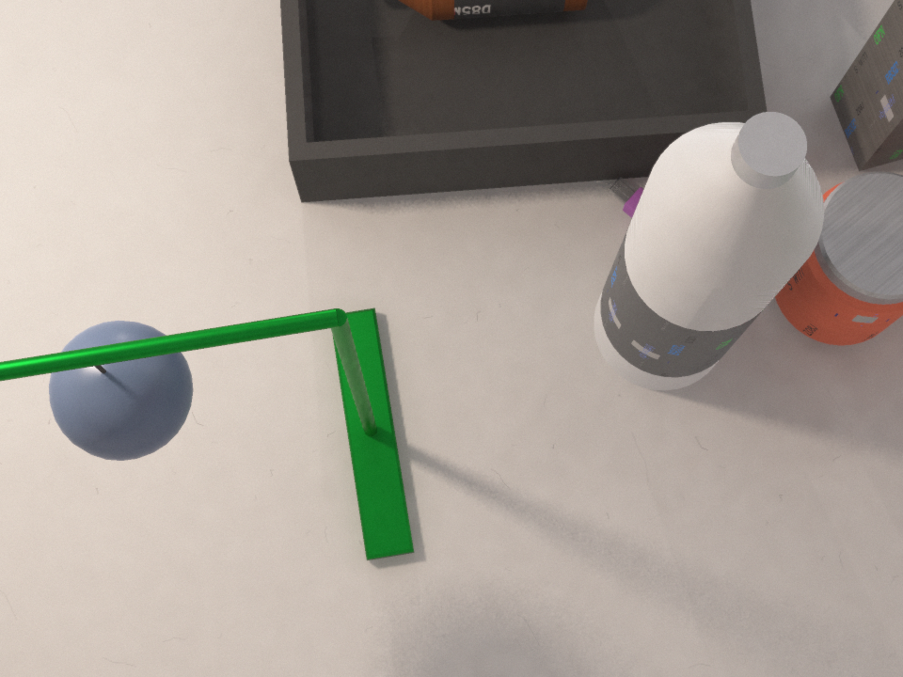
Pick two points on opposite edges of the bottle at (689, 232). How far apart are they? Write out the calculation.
Real size ≈ 8.8 cm
Endpoints: (642, 191), (769, 302)
Size in pixels = sqrt((769 - 642)^2 + (302 - 191)^2) = 169 px
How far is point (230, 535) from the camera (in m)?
0.848
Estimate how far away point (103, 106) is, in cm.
91.9
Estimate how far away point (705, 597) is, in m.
0.841
